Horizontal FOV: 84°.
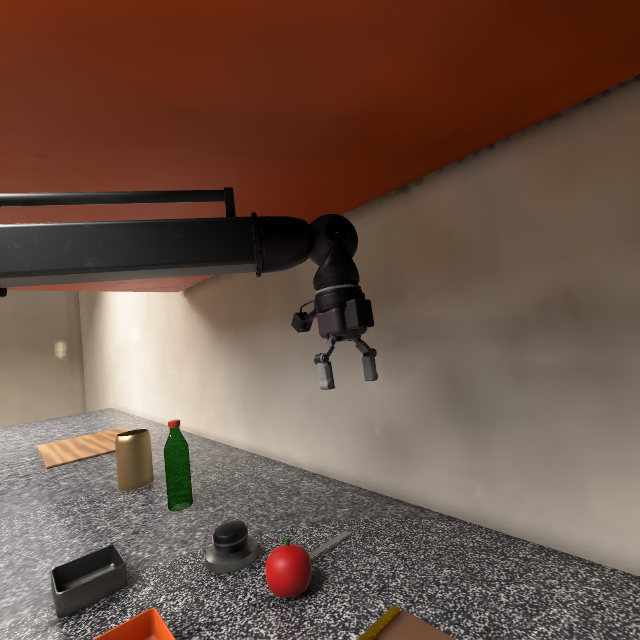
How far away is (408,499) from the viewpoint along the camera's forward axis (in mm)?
811

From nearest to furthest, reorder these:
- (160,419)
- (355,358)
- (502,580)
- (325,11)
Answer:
1. (325,11)
2. (502,580)
3. (355,358)
4. (160,419)

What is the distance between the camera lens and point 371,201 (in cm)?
85.7

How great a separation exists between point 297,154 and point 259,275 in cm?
25.9

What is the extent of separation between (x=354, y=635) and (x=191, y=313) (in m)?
1.468

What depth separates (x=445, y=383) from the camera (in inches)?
28.81

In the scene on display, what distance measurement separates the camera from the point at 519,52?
41.7 cm

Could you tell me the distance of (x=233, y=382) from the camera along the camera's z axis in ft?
4.636

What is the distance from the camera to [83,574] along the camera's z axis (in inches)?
25.63

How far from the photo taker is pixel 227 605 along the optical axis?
54.5cm

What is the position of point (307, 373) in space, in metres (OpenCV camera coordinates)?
(-0.037, 0.160, 1.065)

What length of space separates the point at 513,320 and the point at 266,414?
0.874m

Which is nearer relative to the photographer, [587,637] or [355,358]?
[587,637]

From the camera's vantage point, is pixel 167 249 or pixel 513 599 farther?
pixel 513 599

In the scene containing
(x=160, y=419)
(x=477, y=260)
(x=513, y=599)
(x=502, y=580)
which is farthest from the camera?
(x=160, y=419)

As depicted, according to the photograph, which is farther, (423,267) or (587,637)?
(423,267)

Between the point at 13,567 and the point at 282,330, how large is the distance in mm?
807

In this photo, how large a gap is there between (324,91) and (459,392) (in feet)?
1.887

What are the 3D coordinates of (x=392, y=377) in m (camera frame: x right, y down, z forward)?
(0.170, 0.135, 0.831)

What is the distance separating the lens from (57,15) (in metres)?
0.316

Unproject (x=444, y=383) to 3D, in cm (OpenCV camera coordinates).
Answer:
(25.7, 13.1, 73.4)

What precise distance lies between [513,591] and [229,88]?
0.778m

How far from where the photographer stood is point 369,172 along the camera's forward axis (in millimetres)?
684
